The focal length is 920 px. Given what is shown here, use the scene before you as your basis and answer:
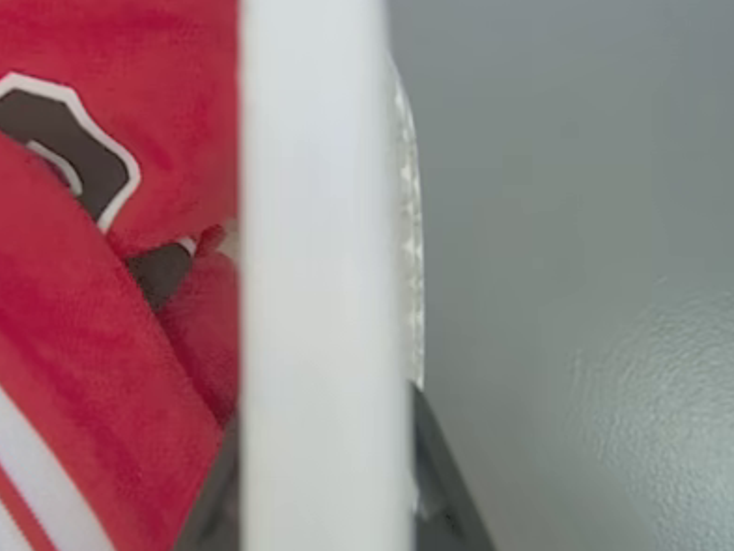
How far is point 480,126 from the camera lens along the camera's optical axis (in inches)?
12.06

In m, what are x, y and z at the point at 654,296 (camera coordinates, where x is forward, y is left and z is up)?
(0.290, -0.088, -0.007)

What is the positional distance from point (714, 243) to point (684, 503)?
8.0 centimetres

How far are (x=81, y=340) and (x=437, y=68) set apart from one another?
0.192 meters

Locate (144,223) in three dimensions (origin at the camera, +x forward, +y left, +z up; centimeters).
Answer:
(17.1, 4.2, 1.0)

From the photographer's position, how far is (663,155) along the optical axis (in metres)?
0.296

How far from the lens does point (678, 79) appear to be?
0.299 m

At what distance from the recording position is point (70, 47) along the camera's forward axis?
169mm

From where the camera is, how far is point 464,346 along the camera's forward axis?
0.967ft

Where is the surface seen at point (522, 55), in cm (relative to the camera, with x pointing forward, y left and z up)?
(30.9, -5.0, 7.2)

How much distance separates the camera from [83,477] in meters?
0.142

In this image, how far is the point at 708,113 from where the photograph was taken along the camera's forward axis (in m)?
0.296

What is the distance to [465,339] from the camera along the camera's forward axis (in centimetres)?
29.5

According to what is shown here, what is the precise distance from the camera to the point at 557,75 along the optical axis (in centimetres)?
30.6
